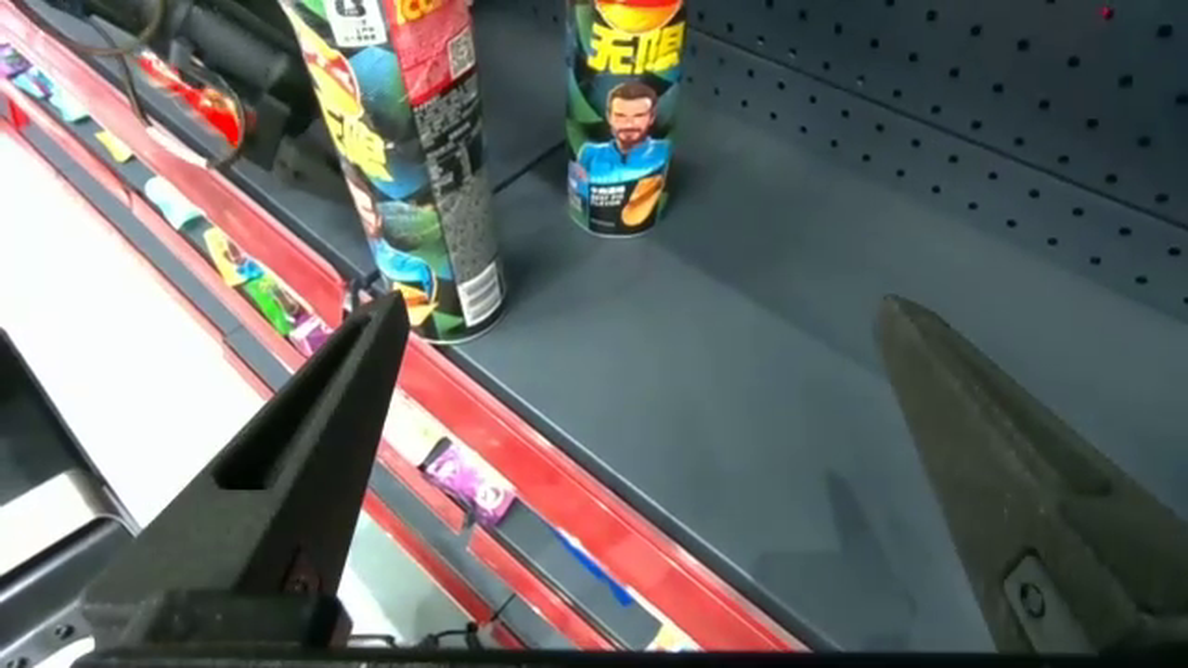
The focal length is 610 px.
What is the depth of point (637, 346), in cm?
34.1
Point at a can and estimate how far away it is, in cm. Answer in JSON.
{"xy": [624, 34], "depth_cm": 28.1}
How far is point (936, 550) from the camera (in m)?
0.275
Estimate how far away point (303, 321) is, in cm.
86.1
